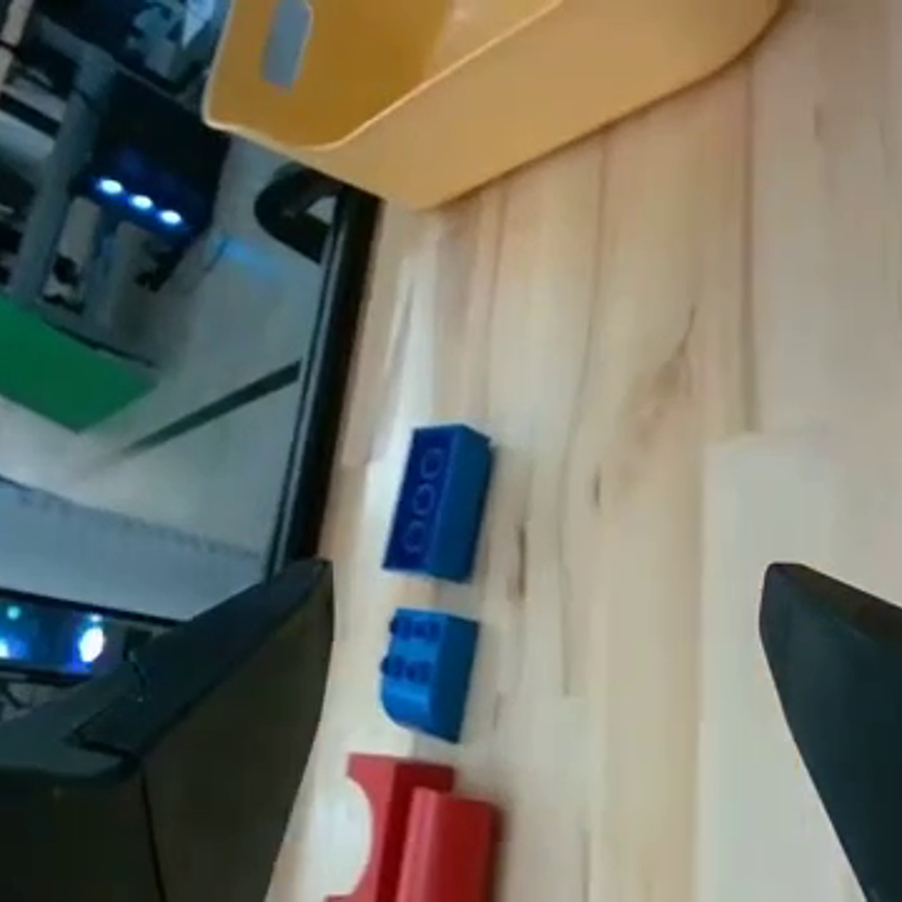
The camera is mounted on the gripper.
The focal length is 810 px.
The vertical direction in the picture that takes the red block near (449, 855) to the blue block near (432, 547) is up.
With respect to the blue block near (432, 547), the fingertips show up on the right side of the frame.
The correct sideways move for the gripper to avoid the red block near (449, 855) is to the right.
